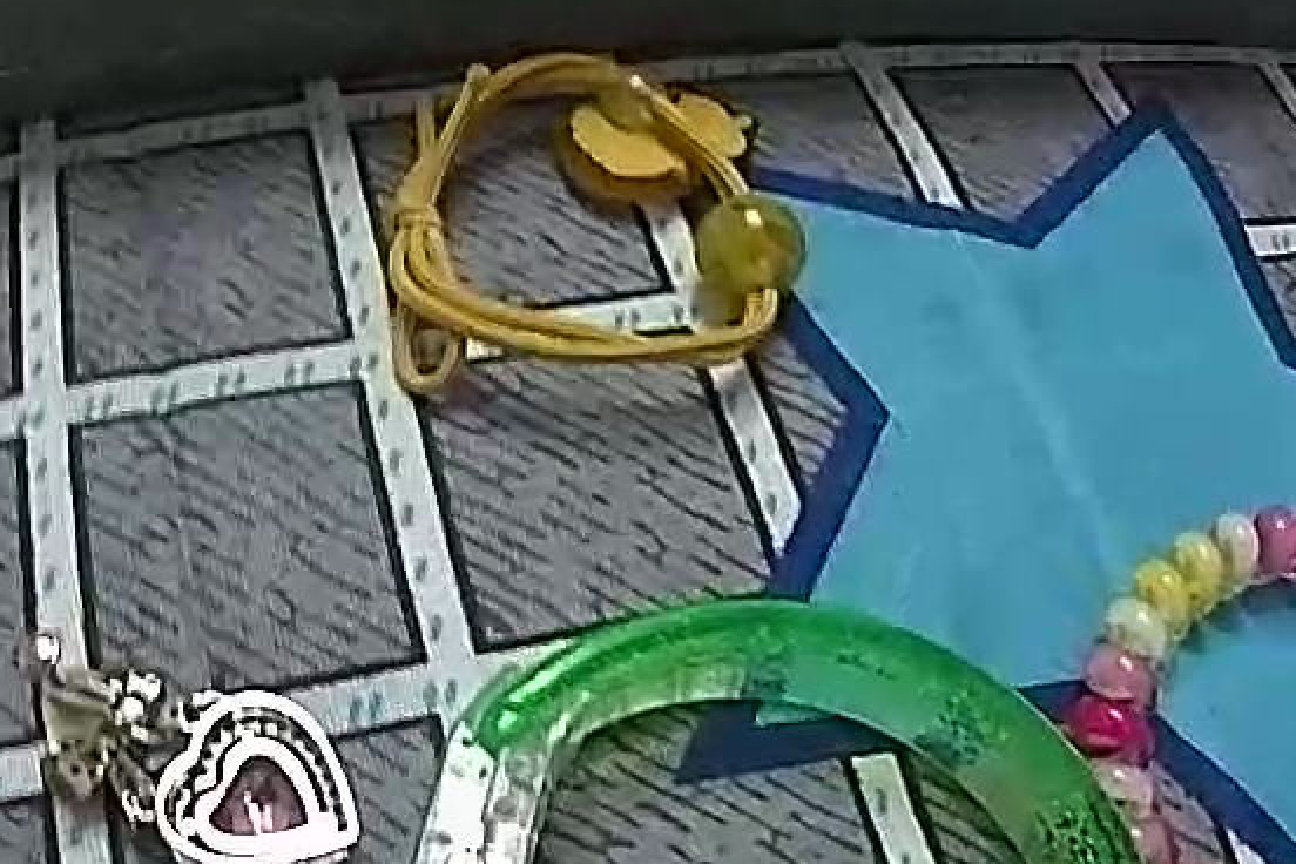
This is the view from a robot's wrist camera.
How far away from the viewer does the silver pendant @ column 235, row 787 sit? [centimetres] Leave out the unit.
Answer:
13.3
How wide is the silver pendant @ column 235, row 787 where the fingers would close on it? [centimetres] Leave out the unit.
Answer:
1.6
